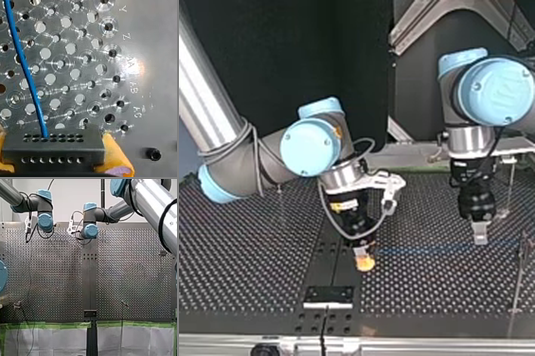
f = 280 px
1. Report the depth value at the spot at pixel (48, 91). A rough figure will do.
9 in, roughly.
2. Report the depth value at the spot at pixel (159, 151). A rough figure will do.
9 in, roughly.
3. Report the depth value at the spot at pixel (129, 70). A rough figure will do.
9 in, roughly.
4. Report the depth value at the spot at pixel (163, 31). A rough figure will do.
9 in, roughly.
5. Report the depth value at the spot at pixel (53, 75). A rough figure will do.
9 in, roughly.
